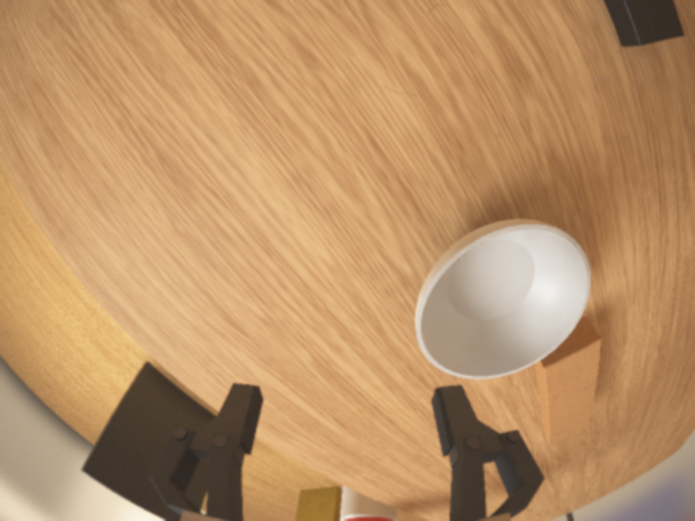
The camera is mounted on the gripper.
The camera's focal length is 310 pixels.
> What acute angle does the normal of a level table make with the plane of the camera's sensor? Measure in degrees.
60 deg.
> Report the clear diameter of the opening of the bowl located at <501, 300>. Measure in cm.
8.8 cm.
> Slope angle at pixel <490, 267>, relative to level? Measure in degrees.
0 deg.
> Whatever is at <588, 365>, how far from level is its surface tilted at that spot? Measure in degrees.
0 deg.
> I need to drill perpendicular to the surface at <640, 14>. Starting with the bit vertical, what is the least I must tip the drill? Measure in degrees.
0 deg.
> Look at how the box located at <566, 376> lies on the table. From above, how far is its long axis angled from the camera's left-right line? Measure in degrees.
60 deg.
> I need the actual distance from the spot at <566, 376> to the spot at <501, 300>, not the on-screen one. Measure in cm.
8.1 cm.
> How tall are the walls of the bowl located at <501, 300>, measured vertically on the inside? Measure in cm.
2.8 cm.
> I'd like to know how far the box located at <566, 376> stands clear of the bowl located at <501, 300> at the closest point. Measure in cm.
2.1 cm.
